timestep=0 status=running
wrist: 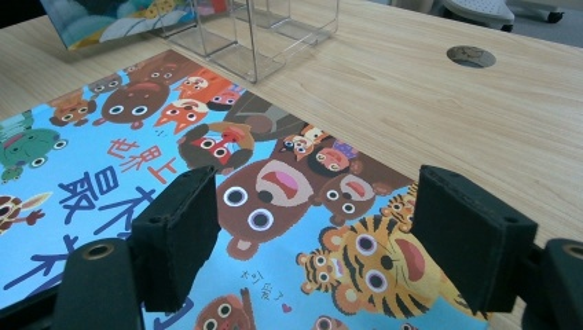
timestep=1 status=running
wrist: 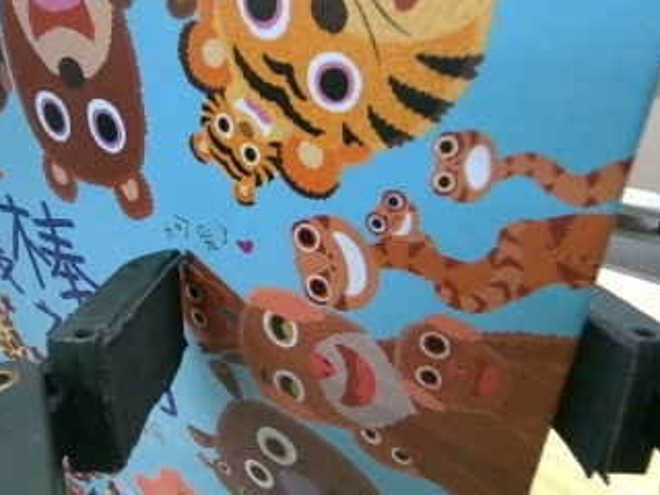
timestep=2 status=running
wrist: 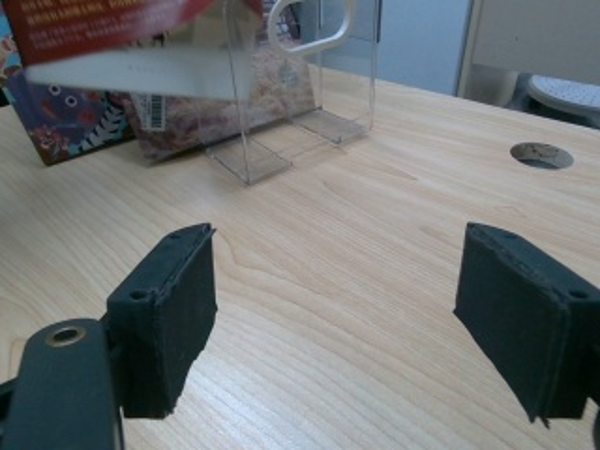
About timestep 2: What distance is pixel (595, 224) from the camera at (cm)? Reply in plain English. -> Roughly 27.4 centimeters.
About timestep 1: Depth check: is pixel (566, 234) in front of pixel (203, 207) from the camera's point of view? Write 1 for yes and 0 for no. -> 1
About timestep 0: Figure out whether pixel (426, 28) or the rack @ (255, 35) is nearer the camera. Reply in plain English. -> Pretty sure it's the rack @ (255, 35).
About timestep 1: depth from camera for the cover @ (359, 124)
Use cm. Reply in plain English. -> 6.6 centimeters from the camera.
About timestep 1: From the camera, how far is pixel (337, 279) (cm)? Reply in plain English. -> 7.8 centimeters.
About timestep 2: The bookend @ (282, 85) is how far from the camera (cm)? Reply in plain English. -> Around 41.2 centimeters.
